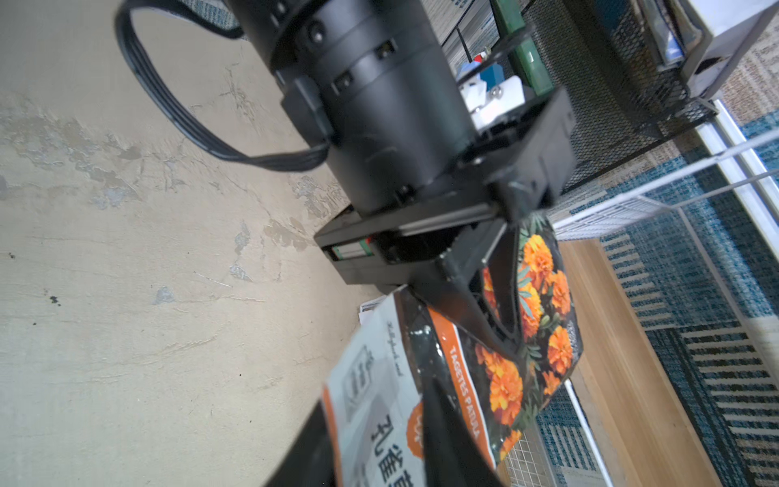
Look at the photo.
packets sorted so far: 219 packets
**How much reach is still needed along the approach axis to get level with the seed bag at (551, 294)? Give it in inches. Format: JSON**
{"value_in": 2.6}

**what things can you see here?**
i can see a black robot arm with a gripper and cable, a flower-print packet, a black mesh basket, a white wire basket, a striped blue and beige rug and a worn pale surface.

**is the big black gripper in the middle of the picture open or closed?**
it's closed around a packet with flowers printed on it.

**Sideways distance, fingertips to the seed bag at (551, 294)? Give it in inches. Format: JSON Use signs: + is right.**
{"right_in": 3.7}

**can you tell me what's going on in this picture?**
a black robot gripper is holding a packet with orange flowers on it above a scuffed, pale surface, with baskets and a striped woven rug off to the side.

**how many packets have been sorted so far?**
219 packets have been sorted so far.

